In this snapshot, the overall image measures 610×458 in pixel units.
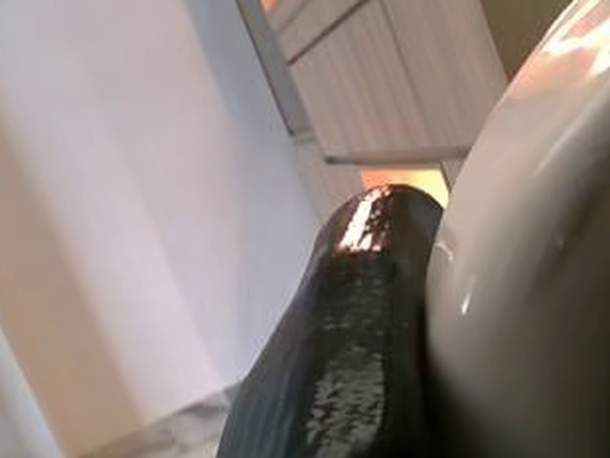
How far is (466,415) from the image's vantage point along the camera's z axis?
66 millimetres

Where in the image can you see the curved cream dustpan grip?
(583,228)

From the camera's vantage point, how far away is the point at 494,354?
6.4 cm

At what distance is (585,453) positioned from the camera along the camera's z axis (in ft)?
0.21

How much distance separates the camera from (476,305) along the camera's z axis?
6.4 centimetres

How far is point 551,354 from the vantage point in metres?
0.06

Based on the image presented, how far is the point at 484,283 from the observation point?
0.208 ft

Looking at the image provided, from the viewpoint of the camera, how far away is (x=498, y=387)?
6.4 cm

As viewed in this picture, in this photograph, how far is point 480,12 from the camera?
1030 millimetres
